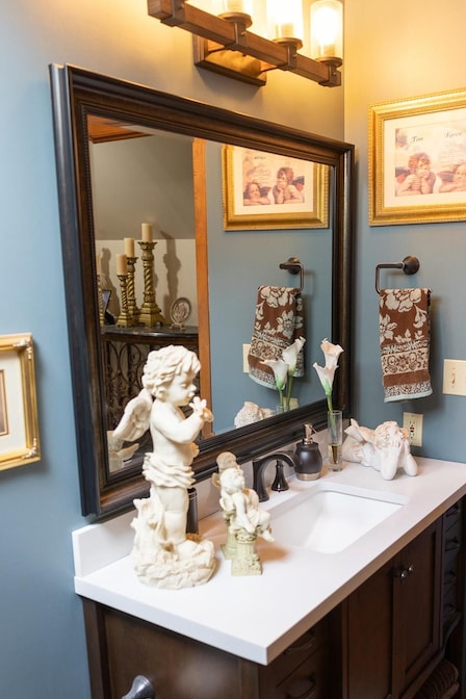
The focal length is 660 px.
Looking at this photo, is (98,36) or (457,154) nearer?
(98,36)

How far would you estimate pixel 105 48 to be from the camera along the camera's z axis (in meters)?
1.45

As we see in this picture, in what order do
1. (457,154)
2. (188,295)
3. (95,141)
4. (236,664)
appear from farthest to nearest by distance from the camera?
(457,154), (188,295), (95,141), (236,664)

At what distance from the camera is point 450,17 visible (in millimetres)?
2036

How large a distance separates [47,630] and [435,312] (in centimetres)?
148

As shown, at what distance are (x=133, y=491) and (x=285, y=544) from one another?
39 cm

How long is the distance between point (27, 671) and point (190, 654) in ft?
1.14

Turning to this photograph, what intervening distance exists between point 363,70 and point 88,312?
1392mm

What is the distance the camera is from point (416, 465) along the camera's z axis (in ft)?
6.76

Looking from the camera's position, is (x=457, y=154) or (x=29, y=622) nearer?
(x=29, y=622)

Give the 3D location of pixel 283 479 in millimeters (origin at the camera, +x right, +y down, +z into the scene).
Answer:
(146, 377, 1895)

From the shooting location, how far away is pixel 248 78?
5.98ft

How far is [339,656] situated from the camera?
139 centimetres

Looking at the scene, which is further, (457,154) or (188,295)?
(457,154)

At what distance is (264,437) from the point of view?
6.37 feet

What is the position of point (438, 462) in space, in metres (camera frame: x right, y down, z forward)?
(0.68, 0.37, 2.14)

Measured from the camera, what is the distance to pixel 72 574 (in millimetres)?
1405

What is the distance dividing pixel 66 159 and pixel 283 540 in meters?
1.09

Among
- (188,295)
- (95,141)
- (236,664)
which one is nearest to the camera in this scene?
(236,664)

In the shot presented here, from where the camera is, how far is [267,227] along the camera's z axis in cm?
199

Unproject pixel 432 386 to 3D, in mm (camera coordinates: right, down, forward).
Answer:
(654, 122, 2145)

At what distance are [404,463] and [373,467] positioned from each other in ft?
0.41

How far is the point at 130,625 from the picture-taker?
1.37 metres
